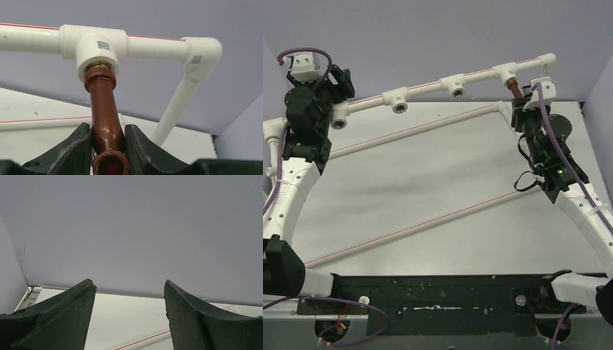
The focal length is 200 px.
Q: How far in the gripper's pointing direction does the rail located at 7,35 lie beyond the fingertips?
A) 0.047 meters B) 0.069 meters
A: B
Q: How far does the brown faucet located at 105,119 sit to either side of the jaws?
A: left 0.002 meters
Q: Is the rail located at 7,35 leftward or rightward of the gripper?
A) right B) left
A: B
